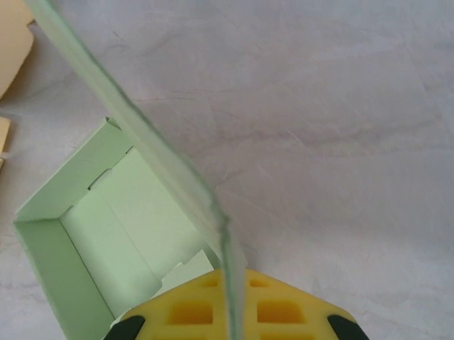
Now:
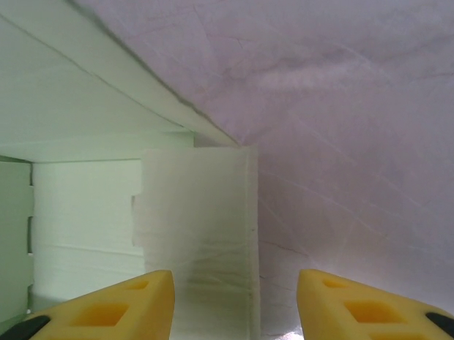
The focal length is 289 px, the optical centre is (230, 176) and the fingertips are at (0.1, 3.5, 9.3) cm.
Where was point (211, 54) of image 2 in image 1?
[213, 121]
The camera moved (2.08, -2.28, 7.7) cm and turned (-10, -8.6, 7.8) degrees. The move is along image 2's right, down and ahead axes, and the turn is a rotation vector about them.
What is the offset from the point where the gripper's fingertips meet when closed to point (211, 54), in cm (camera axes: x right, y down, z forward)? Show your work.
Match in image 1: (213, 121)
Lens distortion: small
Without the rotation = (213, 121) rotated by (10, 8.6, -7.8) degrees = (245, 66)
Shift in x = 245 − 211 = 34 px
Pixels from centre = 245 − 230 = 15 px
Depth = (focal length × move right − pixels from centre × move ahead) / shift = (289 × 2.08 − 15 × 7.7) / 34 = (601.12 − 115.5) / 34 = 485.62 / 34 = 14.3 cm
Right of the camera = (x − centre x) × depth / focal length = (211 − 230) × 14.3 / 289 = -0.9 cm
Down from the camera = (y − centre y) × depth / focal length = (54 − 176) × 14.3 / 289 = -6.0 cm
From the fingertips = (right, down, depth) − fingertips = (-0.9, -6.0, 14.3) − (0.1, 3.5, 9.3) = (-1.0, -9.5, 5.0) cm
Would the fingertips close on that exact spot? no
